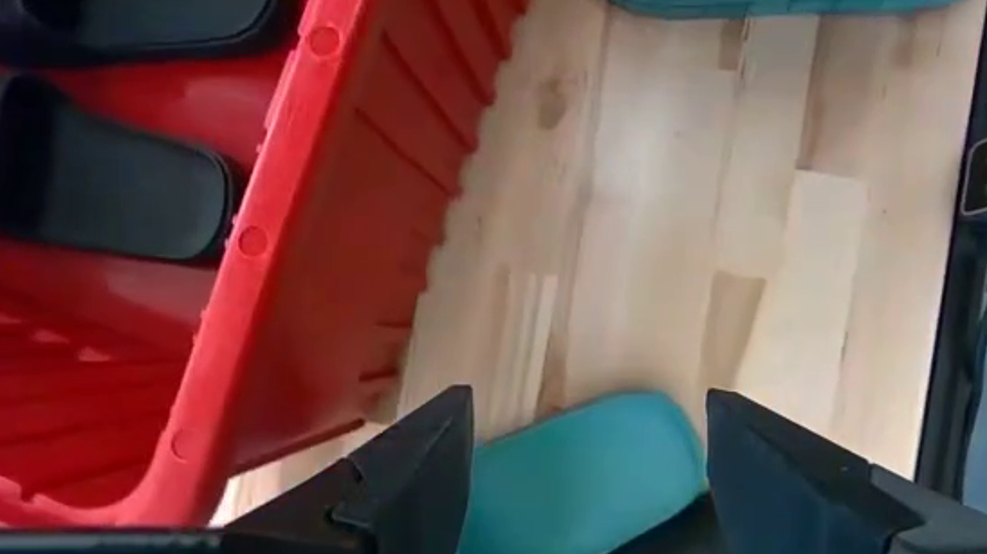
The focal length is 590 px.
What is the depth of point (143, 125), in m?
0.407
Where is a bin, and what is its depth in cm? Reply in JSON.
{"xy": [130, 329], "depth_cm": 39.9}
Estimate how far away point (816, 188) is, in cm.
35.9
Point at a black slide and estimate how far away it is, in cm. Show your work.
Position in the image: (82, 183)
Opposite edges: (81, 248), (105, 120)
Size in the image = sqrt((105 - 81)^2 + (248 - 120)^2) = 130 px
Physical size: about 8.8 cm
Distance = focal length * physical size / size in the image = 590 * 8.8 / 130 = 39.9 cm
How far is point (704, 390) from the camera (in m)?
0.362
